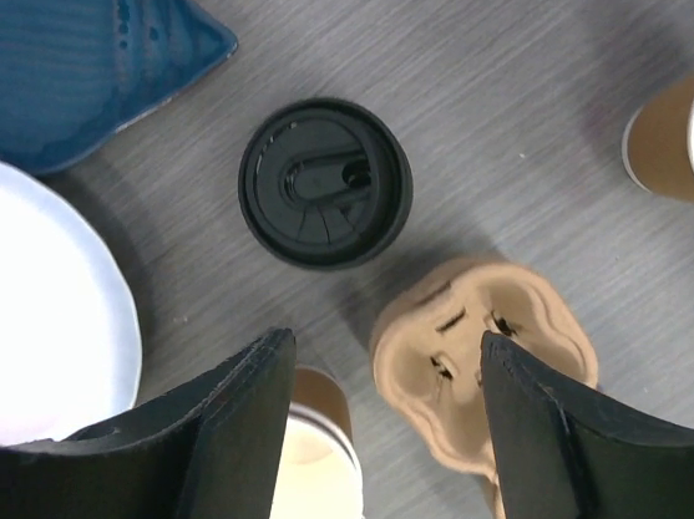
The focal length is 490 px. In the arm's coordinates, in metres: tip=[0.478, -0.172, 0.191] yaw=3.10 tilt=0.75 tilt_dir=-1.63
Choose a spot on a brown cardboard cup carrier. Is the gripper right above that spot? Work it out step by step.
Brown cardboard cup carrier: pixel (459, 303)
Spot straight below the gripper: (383, 272)
Error right in the image: about 0.037 m
Error up in the image: about -0.007 m
Image right, in the arm's axes = (cos(yaw), sin(yaw)) = (cos(3.10), sin(3.10)) = (-0.999, 0.042)
Image up, in the arm's axes = (-sin(yaw), cos(yaw)) = (-0.042, -0.999)
Move = error right * image right + error up * image up = 0.037 * (-0.999, 0.042) + (-0.007) * (-0.042, -0.999) = (-0.037, 0.009) m
Target = tip + move = (0.478, -0.172) + (-0.037, 0.009) = (0.441, -0.163) m
Length of the move = sqrt((-0.037)^2 + 0.009^2) = 0.038 m
Lined up (within 0.02 m)? 0.038 >= 0.02, so no
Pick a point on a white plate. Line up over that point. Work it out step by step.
White plate: pixel (67, 324)
Spot straight below the gripper: (383, 272)
Error right in the image: about -0.197 m
Error up in the image: about -0.031 m
Image right, in the arm's axes = (cos(yaw), sin(yaw)) = (cos(3.10), sin(3.10)) = (-0.999, 0.042)
Image up, in the arm's axes = (-sin(yaw), cos(yaw)) = (-0.042, -0.999)
Move = error right * image right + error up * image up = -0.197 * (-0.999, 0.042) + (-0.031) * (-0.042, -0.999) = (0.198, 0.023) m
Target = tip + move = (0.478, -0.172) + (0.198, 0.023) = (0.676, -0.149) m
Length of the move = sqrt(0.198^2 + 0.023^2) = 0.199 m
Lined up before moving (within 0.02 m)? 0.199 >= 0.02, so no
